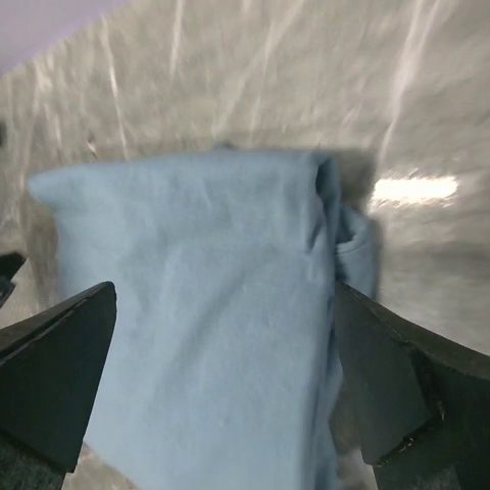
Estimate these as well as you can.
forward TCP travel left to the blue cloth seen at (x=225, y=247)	4.9 cm.
